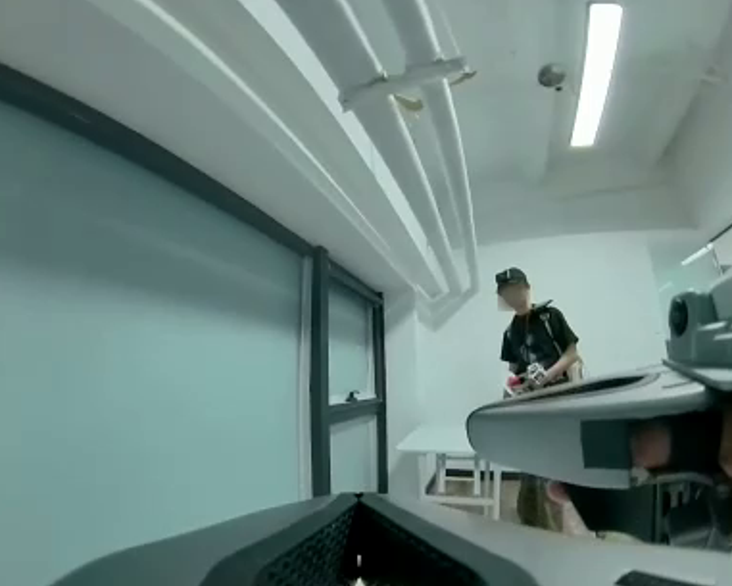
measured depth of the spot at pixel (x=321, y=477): 120 cm
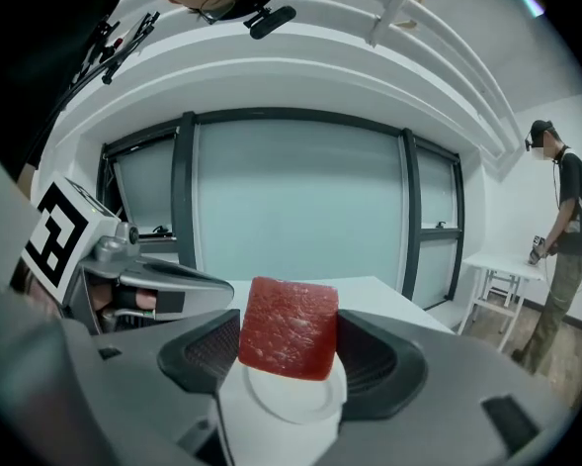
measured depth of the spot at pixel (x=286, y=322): 9 cm
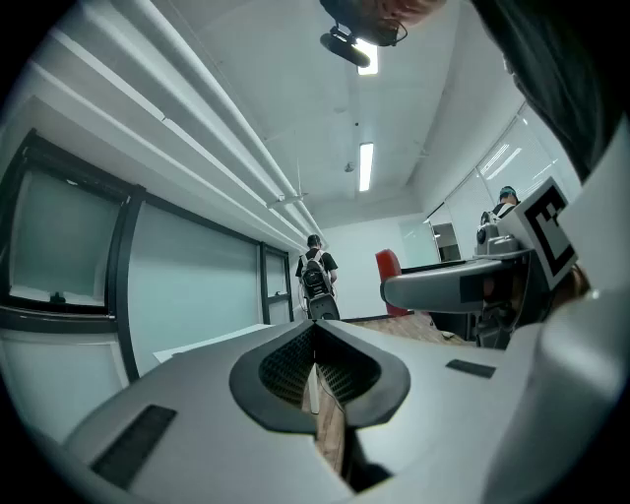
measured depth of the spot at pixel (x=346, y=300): 348 cm
